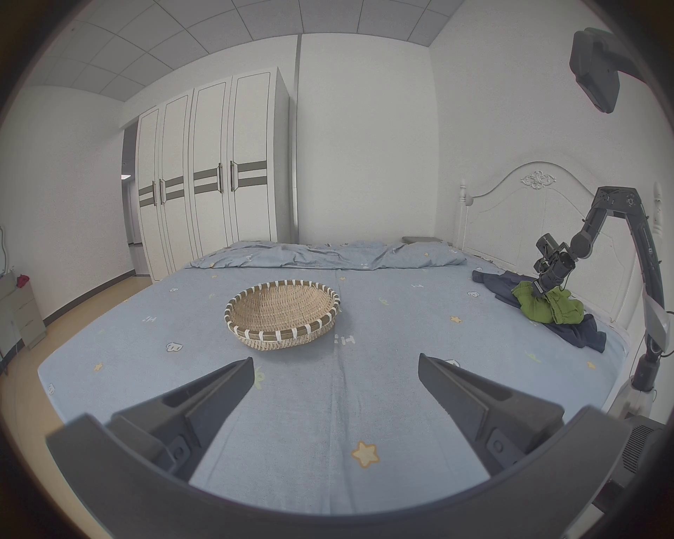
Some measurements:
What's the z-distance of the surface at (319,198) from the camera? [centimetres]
178.3

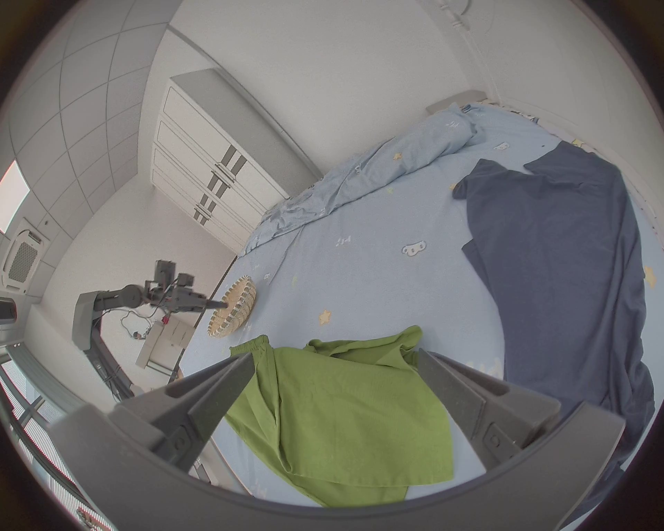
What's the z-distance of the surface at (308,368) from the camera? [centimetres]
27.9

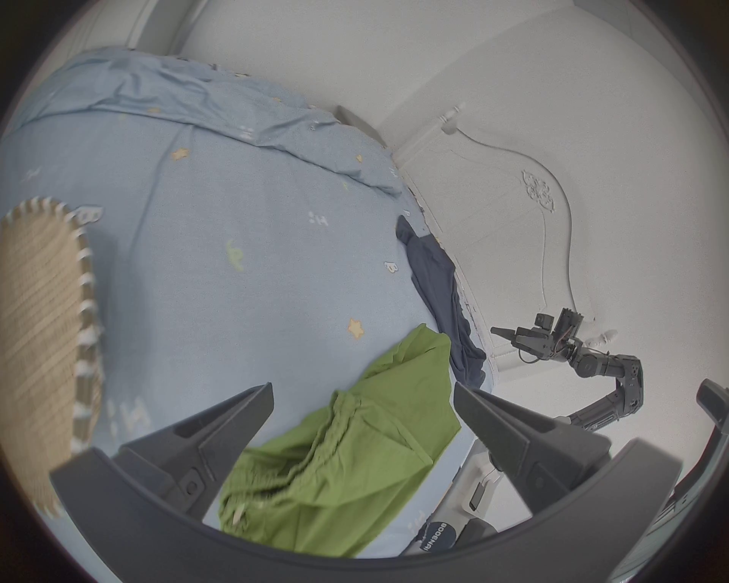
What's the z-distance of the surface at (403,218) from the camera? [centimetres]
74.4

